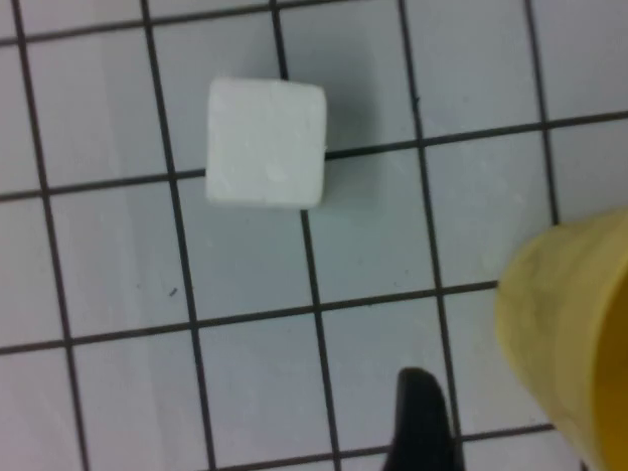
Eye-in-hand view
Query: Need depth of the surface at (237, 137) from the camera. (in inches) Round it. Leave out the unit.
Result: 7
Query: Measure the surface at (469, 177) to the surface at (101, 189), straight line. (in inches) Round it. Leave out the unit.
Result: 5
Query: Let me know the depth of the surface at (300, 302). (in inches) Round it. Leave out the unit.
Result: 8
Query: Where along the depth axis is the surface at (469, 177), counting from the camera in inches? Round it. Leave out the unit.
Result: 8
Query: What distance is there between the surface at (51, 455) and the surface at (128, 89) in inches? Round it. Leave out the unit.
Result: 5
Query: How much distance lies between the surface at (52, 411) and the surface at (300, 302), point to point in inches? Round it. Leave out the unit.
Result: 4
